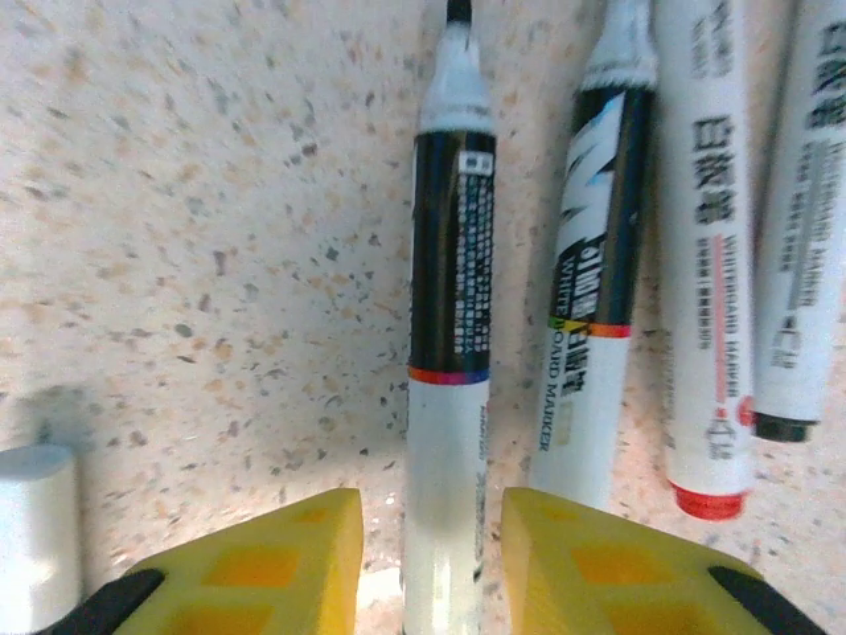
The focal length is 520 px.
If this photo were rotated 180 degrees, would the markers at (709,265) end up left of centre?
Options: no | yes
yes
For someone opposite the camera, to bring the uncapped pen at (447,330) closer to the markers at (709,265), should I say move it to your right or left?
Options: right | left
left
